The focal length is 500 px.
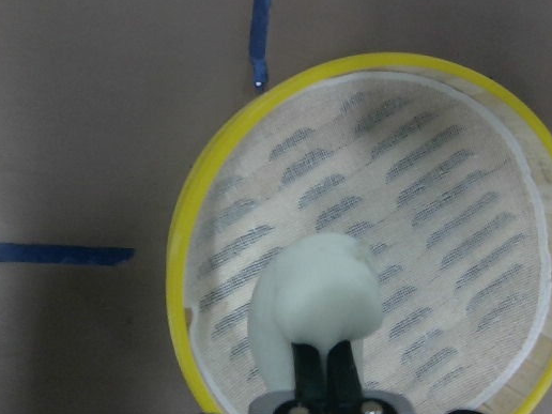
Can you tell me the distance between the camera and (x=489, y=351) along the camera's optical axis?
289 millimetres

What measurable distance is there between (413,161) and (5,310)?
238mm

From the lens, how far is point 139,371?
0.927 ft

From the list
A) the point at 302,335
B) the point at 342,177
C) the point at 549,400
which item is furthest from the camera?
the point at 549,400

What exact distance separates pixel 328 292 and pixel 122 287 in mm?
155

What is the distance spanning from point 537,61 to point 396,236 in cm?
15.4

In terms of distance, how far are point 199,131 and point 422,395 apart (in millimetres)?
200

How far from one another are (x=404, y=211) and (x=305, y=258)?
0.435ft

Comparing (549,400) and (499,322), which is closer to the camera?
(499,322)

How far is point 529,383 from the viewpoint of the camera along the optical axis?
0.890 feet

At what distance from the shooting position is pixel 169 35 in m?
0.272

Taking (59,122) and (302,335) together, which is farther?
(59,122)

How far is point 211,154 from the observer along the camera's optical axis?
22.2 cm

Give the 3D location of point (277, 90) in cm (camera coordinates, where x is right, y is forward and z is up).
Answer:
(0.1, 23.7, 5.6)

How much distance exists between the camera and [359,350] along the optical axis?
0.168m

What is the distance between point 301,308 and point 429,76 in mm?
158

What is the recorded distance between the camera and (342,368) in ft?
0.452

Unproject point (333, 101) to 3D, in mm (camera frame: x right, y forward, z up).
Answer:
(30, 261, 56)

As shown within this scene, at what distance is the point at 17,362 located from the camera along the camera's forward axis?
0.269 metres

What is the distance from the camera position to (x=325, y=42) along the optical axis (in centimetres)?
28.9

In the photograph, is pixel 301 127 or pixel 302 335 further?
pixel 301 127

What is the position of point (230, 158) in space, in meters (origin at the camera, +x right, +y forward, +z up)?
(-0.023, 0.254, 0.025)

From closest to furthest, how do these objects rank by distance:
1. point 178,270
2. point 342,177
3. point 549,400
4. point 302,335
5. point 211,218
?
point 302,335
point 178,270
point 211,218
point 342,177
point 549,400
